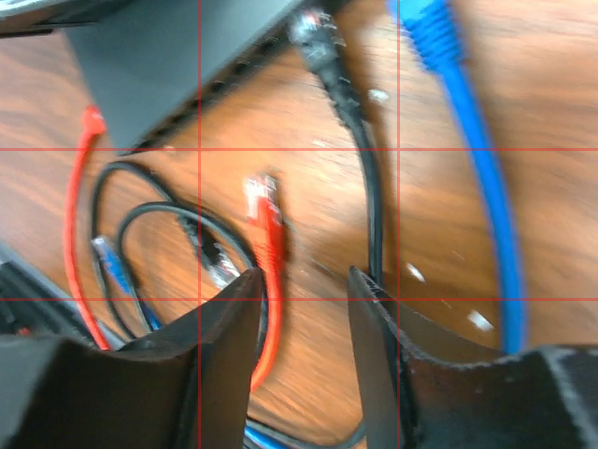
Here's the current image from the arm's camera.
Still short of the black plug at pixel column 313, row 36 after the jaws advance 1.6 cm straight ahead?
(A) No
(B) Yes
B
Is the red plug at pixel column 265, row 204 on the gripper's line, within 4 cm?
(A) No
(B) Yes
B
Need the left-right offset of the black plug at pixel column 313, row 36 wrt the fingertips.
Right 0.4 cm.
